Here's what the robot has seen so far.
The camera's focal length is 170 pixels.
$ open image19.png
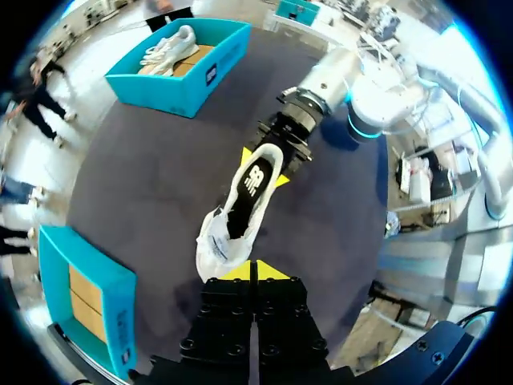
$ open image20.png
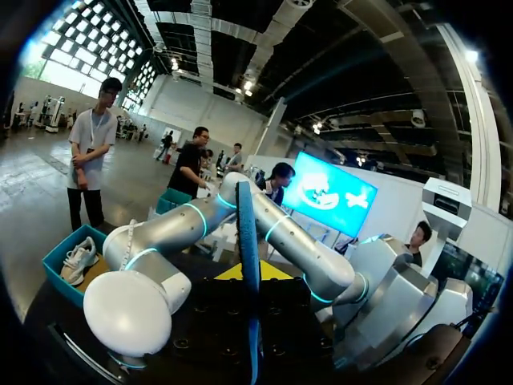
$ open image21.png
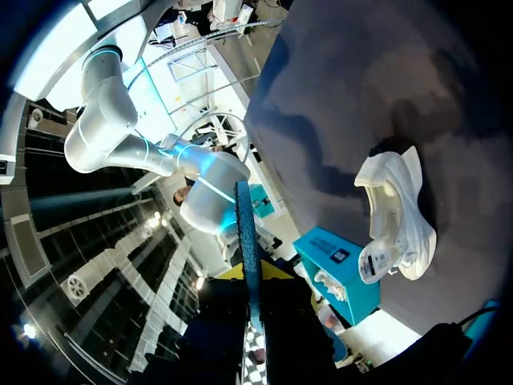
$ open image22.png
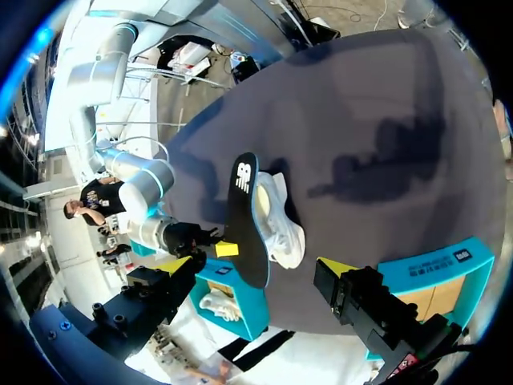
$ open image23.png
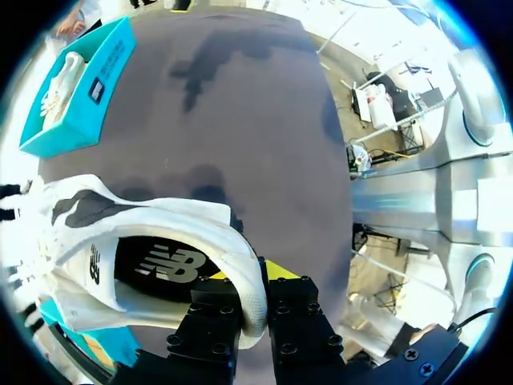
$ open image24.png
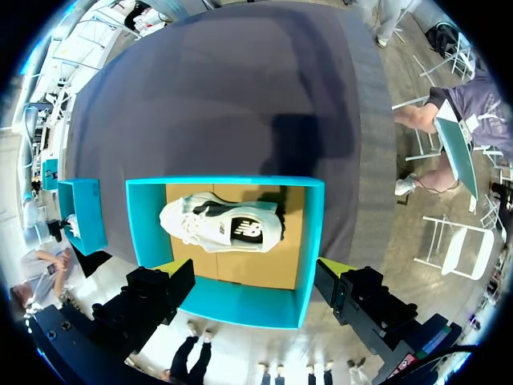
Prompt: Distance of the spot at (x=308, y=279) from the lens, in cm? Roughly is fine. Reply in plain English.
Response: The camera sees the spot at (x=308, y=279) at a depth of 25 centimeters.

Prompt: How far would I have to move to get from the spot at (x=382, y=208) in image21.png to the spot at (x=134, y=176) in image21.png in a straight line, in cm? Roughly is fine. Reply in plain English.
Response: As the crow flies, the spot at (x=382, y=208) in image21.png to the spot at (x=134, y=176) in image21.png is 766 centimeters.

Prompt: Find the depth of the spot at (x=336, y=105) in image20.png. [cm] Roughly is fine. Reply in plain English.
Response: The spot at (x=336, y=105) in image20.png is at a depth of 479 centimeters.

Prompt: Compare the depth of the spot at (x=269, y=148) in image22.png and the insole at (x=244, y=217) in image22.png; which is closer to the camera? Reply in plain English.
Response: For the spot at (x=269, y=148) in image22.png versus the insole at (x=244, y=217) in image22.png, closer to the camera is the insole at (x=244, y=217) in image22.png.

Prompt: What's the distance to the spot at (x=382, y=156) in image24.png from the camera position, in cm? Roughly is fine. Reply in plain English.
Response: Along the camera's viewing axis, the spot at (x=382, y=156) in image24.png is 32 centimeters out.

